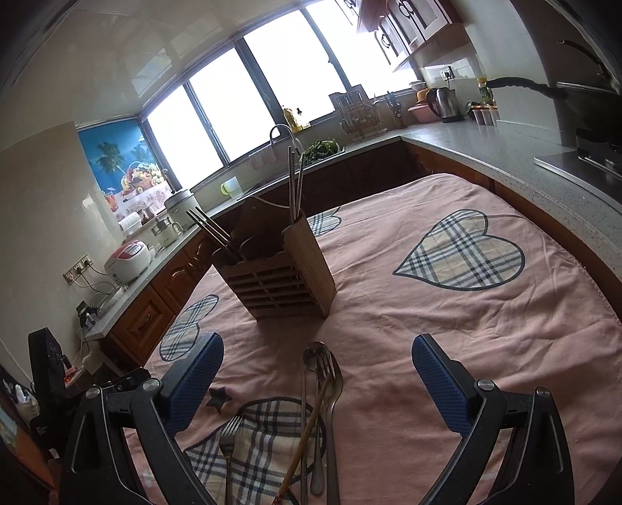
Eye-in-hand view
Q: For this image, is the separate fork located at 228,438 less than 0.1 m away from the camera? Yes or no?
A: no
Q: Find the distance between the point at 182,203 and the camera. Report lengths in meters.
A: The point at 182,203 sits about 1.616 m away.
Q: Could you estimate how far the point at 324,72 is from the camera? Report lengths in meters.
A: Its depth is about 1.554 m.
